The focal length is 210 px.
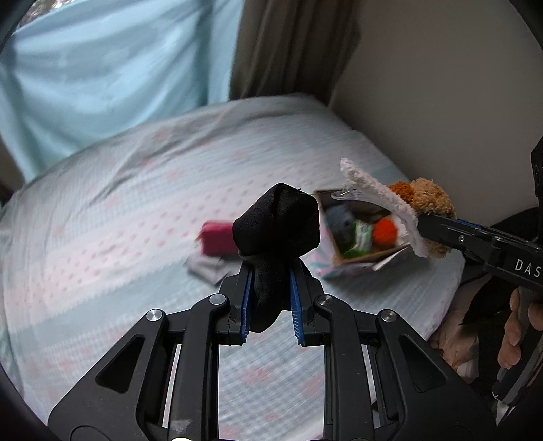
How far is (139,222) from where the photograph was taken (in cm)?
44.7

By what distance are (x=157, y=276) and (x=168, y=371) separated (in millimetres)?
402

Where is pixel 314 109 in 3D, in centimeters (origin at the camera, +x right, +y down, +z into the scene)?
(20.0, -47.3, 88.4)

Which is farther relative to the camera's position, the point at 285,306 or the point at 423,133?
the point at 423,133

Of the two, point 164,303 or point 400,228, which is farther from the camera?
point 400,228

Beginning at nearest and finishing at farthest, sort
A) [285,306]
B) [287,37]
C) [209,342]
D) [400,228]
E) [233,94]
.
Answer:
[209,342] → [285,306] → [400,228] → [287,37] → [233,94]

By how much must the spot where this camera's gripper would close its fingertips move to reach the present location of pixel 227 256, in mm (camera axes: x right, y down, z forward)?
(-94, 62, 303)

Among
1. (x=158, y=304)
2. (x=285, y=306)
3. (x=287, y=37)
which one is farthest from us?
(x=287, y=37)

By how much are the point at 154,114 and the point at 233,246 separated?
30.30 inches

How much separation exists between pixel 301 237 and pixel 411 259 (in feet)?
1.971

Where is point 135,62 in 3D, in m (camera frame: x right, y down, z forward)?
(-0.535, -0.585, 0.534)

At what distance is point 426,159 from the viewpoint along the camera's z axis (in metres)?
0.684

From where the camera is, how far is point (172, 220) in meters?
0.471

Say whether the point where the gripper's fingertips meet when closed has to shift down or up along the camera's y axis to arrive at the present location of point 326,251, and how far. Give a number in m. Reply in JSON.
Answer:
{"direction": "down", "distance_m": 0.050}

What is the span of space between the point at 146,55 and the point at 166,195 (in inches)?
24.18

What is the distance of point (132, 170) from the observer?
0.521 meters

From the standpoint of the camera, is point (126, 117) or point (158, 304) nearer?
point (158, 304)

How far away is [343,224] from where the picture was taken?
45.4cm

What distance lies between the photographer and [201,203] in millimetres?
514

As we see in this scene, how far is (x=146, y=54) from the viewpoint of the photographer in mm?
536

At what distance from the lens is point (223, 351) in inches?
12.88

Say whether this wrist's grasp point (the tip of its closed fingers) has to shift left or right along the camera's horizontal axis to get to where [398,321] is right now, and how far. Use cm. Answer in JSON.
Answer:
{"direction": "right", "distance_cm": 4.8}

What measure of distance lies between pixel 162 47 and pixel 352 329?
969 mm

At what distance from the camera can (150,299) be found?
1.163 ft

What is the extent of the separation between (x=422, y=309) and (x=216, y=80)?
1.166 m

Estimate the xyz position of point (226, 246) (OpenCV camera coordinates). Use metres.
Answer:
(-0.092, 0.073, 0.418)

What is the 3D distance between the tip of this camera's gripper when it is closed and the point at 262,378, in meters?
0.334
